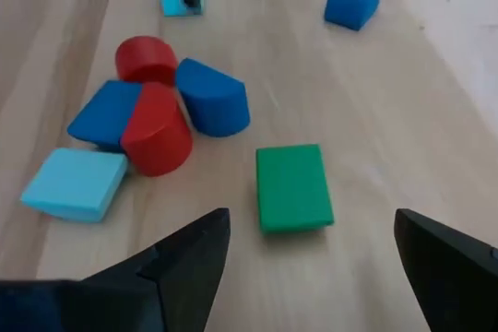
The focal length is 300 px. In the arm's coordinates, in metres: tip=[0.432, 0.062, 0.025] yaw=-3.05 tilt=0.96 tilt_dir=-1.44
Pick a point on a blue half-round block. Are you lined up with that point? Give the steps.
Blue half-round block: pixel (213, 97)
Spot straight below the gripper: (311, 228)
Error right in the image ≈ -0.043 m
Error up in the image ≈ 0.061 m
Image right, in the arm's axes = (cos(yaw), sin(yaw)) = (cos(-3.05), sin(-3.05)) = (-0.996, -0.091)
Image up, in the arm's axes = (-sin(yaw), cos(yaw)) = (0.091, -0.996)
Move = error right × image right + error up × image up = -0.043 × (-0.996, -0.091) + 0.061 × (0.091, -0.996) = (0.048, -0.057) m
Target = tip + move = (0.432, 0.062) + (0.048, -0.057) = (0.480, 0.005) m
Length of the move = √(0.048² + (-0.057)²) = 0.075 m
Lined up (within 0.02 m)? 0.075 ≥ 0.02, so no
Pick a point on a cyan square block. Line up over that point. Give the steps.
Cyan square block: pixel (77, 184)
Spot straight below the gripper: (311, 228)
Error right in the image ≈ -0.101 m
Error up in the image ≈ 0.021 m
Image right, in the arm's axes = (cos(yaw), sin(yaw)) = (cos(-3.05), sin(-3.05)) = (-0.996, -0.091)
Image up, in the arm's axes = (-sin(yaw), cos(yaw)) = (0.091, -0.996)
Move = error right × image right + error up × image up = -0.101 × (-0.996, -0.091) + 0.021 × (0.091, -0.996) = (0.103, -0.012) m
Target = tip + move = (0.432, 0.062) + (0.103, -0.012) = (0.535, 0.050) m
Length of the move = √(0.103² + (-0.012)²) = 0.104 m
Lined up to begin with (within 0.02 m)? 0.104 ≥ 0.02, so no
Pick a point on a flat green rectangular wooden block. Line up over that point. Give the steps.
Flat green rectangular wooden block: pixel (293, 187)
Spot straight below the gripper: (311, 228)
Error right in the image ≈ -0.006 m
Error up in the image ≈ 0.018 m
Image right, in the arm's axes = (cos(yaw), sin(yaw)) = (cos(-3.05), sin(-3.05)) = (-0.996, -0.091)
Image up, in the arm's axes = (-sin(yaw), cos(yaw)) = (0.091, -0.996)
Move = error right × image right + error up × image up = -0.006 × (-0.996, -0.091) + 0.018 × (0.091, -0.996) = (0.008, -0.017) m
Target = tip + move = (0.432, 0.062) + (0.008, -0.017) = (0.440, 0.045) m
Length of the move = √(0.008² + (-0.017)²) = 0.019 m
Lined up to begin with (within 0.02 m)? 0.019 < 0.02, so yes
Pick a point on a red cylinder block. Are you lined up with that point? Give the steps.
Red cylinder block: pixel (157, 129)
Spot straight below the gripper: (311, 228)
Error right in the image ≈ -0.066 m
Error up in the image ≈ 0.043 m
Image right, in the arm's axes = (cos(yaw), sin(yaw)) = (cos(-3.05), sin(-3.05)) = (-0.996, -0.091)
Image up, in the arm's axes = (-sin(yaw), cos(yaw)) = (0.091, -0.996)
Move = error right × image right + error up × image up = -0.066 × (-0.996, -0.091) + 0.043 × (0.091, -0.996) = (0.070, -0.037) m
Target = tip + move = (0.432, 0.062) + (0.070, -0.037) = (0.502, 0.025) m
Length of the move = √(0.070² + (-0.037)²) = 0.079 m
Lined up (within 0.02 m)? 0.079 ≥ 0.02, so no
